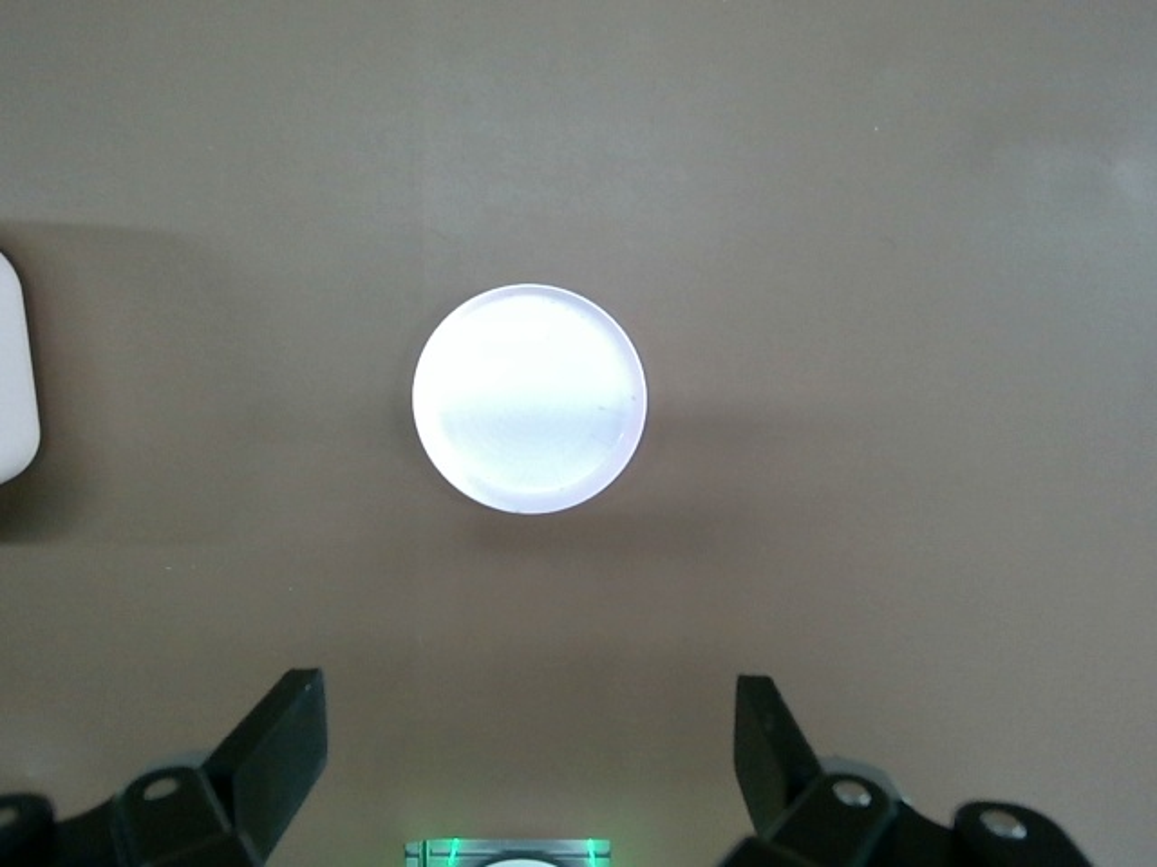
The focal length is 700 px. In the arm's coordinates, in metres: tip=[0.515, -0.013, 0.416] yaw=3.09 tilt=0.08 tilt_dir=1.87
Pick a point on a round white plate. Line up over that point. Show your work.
Round white plate: pixel (528, 378)
Spot straight below the gripper: (549, 411)
Offset right in the image ≈ -0.016 m
Offset up in the image ≈ 0.028 m
Image right, in the arm's axes = (cos(yaw), sin(yaw)) = (cos(3.09), sin(3.09)) = (-0.999, 0.052)
Image up, in the arm's axes = (-sin(yaw), cos(yaw)) = (-0.052, -0.999)
Move = offset right × image right + offset up × image up = -0.016 × (-0.999, 0.052) + 0.028 × (-0.052, -0.999) = (0.015, -0.029) m
New position = tip + move = (0.515, -0.013) + (0.015, -0.029) = (0.530, -0.042) m
Length of the move = √(0.015² + (-0.029)²) = 0.033 m
Lined up before the move (within 0.02 m)? 0.033 ≥ 0.02, so no
